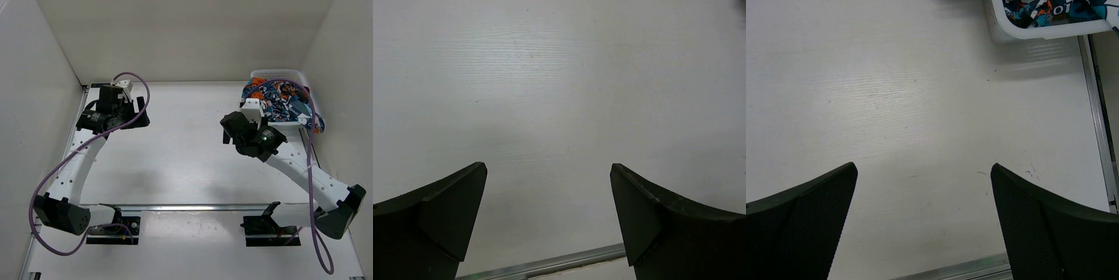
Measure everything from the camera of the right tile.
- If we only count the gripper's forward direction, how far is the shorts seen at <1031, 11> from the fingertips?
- 0.272 m
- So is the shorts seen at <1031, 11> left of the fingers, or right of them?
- Right
